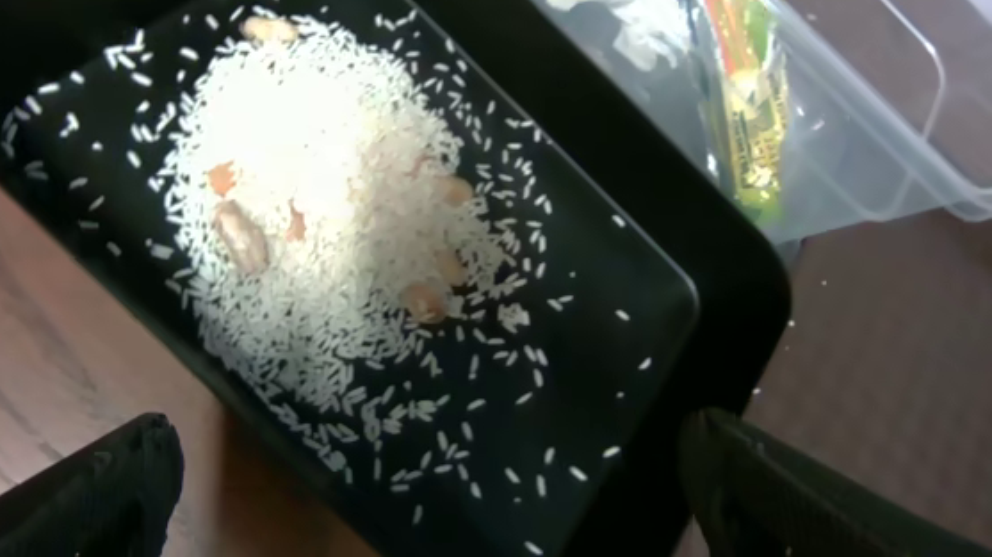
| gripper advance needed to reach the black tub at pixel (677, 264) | 16.3 cm |
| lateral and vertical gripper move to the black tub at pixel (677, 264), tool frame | right 11.6 cm / down 5.5 cm |
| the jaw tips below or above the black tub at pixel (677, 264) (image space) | below |
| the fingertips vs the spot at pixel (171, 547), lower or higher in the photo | higher |
